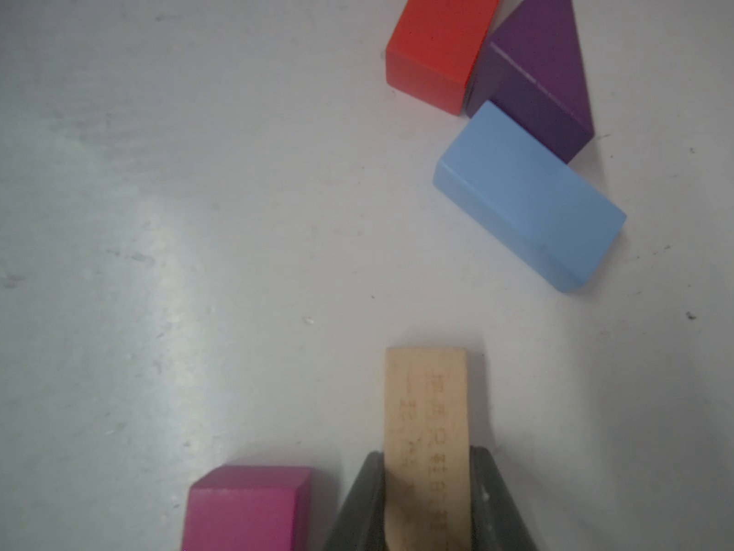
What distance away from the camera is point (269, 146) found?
4.48 inches

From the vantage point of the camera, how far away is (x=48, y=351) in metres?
0.101

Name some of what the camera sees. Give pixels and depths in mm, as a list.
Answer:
- tan block [425,406]: 81 mm
- desk [170,295]: 104 mm

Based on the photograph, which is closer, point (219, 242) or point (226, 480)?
point (226, 480)

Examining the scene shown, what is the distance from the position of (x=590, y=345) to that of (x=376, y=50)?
128 mm

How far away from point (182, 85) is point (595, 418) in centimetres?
18.0

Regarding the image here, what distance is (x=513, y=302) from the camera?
0.340ft

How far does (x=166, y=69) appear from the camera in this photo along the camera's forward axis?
0.117 m

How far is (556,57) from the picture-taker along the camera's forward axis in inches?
3.48

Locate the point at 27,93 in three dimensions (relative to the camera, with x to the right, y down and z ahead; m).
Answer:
(-0.113, -0.057, 0.114)

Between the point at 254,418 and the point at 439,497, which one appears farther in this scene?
the point at 254,418

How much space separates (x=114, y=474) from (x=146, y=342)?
3.5 centimetres

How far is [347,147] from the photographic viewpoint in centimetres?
11.4

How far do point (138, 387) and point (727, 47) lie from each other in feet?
0.863

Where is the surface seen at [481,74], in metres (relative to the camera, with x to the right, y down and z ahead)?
(0.037, -0.060, 0.097)

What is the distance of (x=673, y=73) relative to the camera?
0.123 metres

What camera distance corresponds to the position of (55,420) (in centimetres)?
9.8
